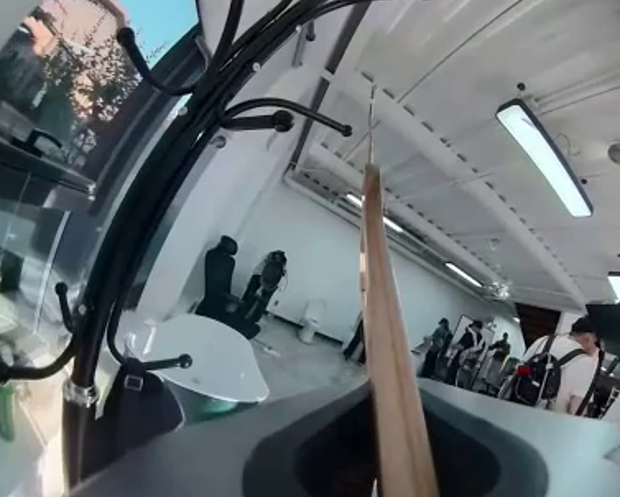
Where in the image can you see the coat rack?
[142, 237]

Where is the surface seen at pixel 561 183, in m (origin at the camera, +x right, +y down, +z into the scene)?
(1.603, -0.474, 1.069)

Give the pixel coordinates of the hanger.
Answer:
(392,387)

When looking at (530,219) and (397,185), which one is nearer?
(530,219)

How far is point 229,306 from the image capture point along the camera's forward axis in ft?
8.415

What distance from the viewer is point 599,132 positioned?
0.789 meters

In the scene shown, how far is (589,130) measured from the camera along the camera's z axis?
2.759 ft

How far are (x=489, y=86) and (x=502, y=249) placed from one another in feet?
8.484

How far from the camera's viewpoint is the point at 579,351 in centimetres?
76.0

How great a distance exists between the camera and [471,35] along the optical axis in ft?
3.184

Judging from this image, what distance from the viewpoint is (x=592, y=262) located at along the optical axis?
5.658 feet

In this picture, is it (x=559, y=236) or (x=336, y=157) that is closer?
(x=559, y=236)

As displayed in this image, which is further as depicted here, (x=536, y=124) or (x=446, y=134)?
(x=446, y=134)

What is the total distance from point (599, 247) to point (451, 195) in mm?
1837

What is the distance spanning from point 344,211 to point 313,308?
1813mm

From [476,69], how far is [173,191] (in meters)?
1.778

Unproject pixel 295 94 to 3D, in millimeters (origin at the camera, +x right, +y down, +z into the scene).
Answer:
(-164, -1175, 1809)

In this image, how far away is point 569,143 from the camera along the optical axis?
3.359ft

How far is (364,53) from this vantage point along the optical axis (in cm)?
158.0
